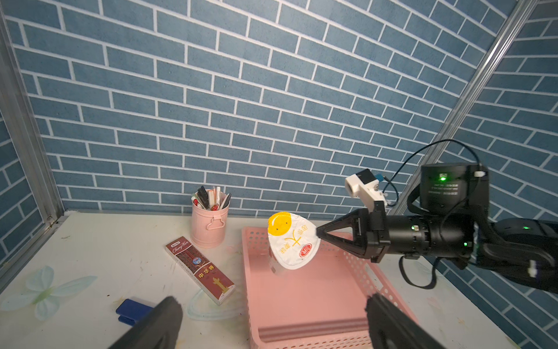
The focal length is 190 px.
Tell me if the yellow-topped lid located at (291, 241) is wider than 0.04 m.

Yes

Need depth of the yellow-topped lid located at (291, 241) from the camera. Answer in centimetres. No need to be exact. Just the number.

31

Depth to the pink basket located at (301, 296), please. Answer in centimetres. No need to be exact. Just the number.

46

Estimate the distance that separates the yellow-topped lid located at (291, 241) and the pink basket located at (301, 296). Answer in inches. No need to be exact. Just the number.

9

